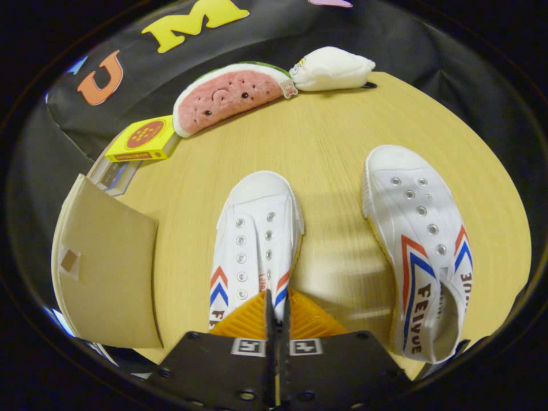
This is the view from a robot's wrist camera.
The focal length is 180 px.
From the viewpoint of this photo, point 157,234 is 27.4cm away.
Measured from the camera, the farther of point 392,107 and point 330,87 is point 330,87.
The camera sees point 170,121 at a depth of 41.6cm.
